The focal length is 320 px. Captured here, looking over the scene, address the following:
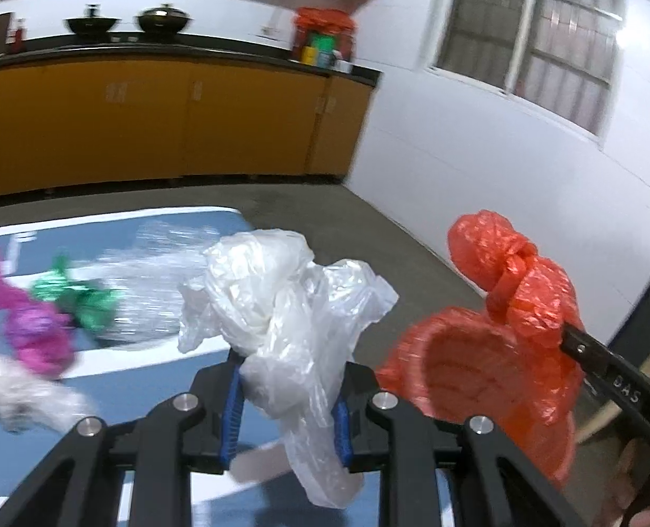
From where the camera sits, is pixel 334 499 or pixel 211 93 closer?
pixel 334 499

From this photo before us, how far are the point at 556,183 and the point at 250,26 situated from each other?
2045 mm

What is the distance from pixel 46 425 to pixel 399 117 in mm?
2078

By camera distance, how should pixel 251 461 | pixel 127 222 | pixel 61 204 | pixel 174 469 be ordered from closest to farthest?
pixel 174 469, pixel 251 461, pixel 127 222, pixel 61 204

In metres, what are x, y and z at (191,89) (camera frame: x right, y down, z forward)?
(-0.638, -0.873, 1.329)

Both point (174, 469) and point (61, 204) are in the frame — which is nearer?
point (174, 469)

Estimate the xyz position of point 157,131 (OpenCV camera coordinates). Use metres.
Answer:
(-0.820, -0.669, 1.359)

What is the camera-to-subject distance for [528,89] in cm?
131.4

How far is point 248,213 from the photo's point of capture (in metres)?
1.582

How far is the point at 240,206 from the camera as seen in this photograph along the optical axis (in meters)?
1.628

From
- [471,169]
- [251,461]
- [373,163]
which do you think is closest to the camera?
[251,461]

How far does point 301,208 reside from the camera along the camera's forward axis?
70.86 inches

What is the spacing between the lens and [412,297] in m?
1.384

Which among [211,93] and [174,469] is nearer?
[174,469]

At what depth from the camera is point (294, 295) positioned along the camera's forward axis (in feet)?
0.322

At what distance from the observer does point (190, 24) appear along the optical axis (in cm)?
148.8

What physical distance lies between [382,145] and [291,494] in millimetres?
2055

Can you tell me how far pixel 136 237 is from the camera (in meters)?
0.379

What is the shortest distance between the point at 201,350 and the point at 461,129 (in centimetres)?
170.4

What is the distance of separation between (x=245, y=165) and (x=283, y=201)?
1.031ft

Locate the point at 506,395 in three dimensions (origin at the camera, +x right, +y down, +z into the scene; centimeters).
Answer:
(29.6, 20.8, 42.6)

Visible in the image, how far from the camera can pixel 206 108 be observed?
1.438 metres

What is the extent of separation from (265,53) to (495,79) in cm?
151.1
